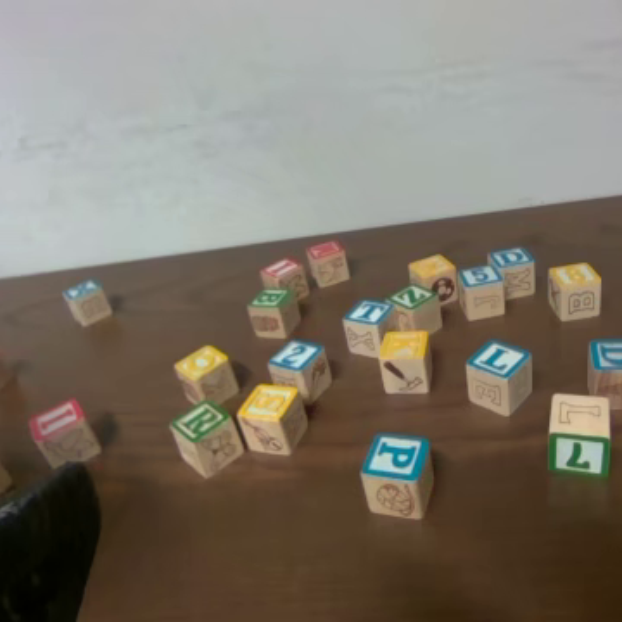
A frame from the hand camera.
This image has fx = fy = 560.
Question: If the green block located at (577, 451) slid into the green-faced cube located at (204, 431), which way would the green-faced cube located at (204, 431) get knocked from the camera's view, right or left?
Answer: left

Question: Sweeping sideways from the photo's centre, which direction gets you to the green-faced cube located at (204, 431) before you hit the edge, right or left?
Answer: left

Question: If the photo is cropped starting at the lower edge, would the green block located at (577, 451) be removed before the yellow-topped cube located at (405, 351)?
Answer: yes

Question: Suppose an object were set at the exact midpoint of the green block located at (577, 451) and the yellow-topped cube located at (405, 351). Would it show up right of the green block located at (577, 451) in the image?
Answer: no

